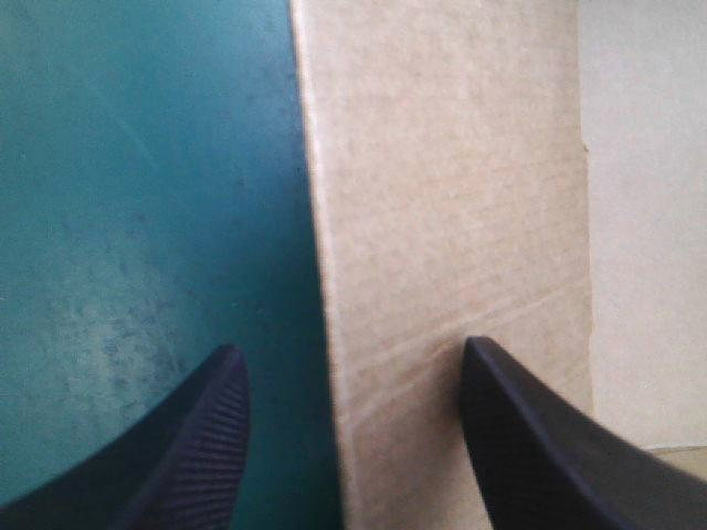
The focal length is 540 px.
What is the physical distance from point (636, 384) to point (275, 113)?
170mm

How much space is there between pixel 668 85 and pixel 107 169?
0.669ft

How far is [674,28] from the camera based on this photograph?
19.4 centimetres

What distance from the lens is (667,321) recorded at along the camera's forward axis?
0.207 m

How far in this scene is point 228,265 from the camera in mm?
205

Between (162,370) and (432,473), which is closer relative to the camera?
(432,473)

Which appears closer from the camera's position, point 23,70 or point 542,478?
point 542,478

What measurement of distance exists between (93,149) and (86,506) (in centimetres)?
16.2

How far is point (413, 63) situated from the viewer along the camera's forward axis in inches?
4.43

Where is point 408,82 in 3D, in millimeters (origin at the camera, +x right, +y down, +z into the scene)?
(12, -32, 111)

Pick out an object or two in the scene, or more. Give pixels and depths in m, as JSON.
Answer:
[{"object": "wall", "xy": [442, 221], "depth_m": 0.121}]

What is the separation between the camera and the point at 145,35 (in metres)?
0.194

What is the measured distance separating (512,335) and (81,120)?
164 mm

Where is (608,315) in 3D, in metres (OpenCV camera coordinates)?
(0.097, 0.029, 0.206)

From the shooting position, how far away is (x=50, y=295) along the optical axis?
0.205 metres

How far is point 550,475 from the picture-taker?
7.2cm

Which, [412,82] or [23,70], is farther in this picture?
[23,70]

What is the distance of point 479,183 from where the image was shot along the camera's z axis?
0.441 ft
